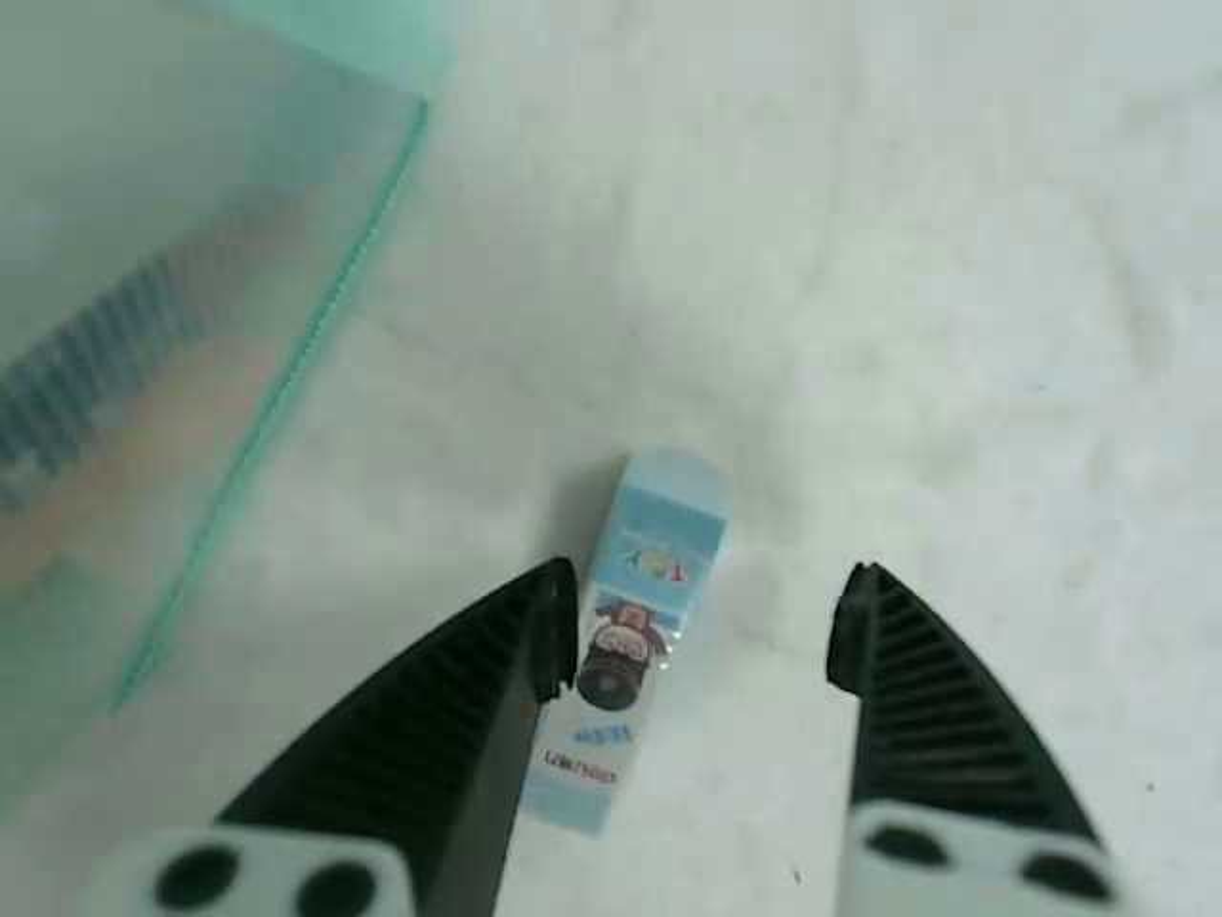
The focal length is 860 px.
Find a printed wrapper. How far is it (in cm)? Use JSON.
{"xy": [631, 642], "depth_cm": 13.2}
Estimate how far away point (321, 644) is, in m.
0.163
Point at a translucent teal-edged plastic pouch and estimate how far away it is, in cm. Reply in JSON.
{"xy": [174, 251], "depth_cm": 14.0}
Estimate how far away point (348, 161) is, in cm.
13.6
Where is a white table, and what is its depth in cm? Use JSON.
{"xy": [955, 230], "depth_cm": 13.5}
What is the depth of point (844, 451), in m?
0.146
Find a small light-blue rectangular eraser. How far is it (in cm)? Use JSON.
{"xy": [650, 547], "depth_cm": 13.4}
